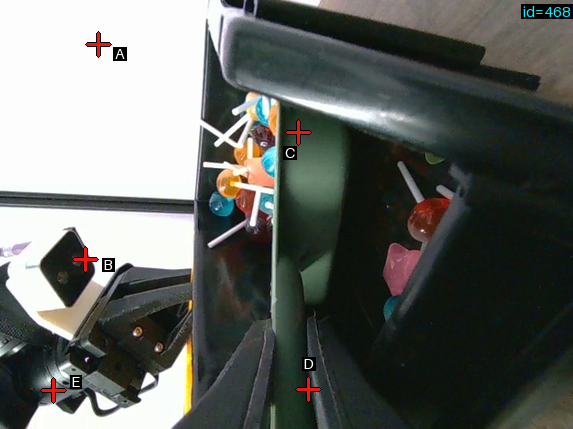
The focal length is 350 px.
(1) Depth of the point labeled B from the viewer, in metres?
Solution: 0.257 m
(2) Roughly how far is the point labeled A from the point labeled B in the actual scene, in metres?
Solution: 0.402 m
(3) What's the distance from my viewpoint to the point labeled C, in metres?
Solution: 0.101 m
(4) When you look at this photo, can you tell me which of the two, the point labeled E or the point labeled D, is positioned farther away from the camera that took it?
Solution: the point labeled E
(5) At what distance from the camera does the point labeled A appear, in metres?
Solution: 0.509 m
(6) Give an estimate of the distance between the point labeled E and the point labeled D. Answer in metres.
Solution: 0.306 m
